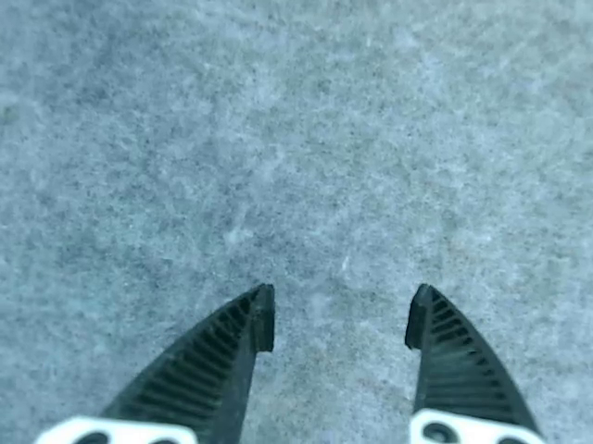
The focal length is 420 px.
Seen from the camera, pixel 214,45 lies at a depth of 142 mm.
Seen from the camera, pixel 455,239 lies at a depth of 136 mm.
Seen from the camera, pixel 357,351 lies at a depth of 135 mm.
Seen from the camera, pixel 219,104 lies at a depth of 140 mm.
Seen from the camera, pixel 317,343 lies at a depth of 135 mm.
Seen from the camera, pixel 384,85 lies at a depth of 140 mm.
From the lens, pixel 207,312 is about 136 mm away.
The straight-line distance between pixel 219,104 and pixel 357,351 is 93 mm.
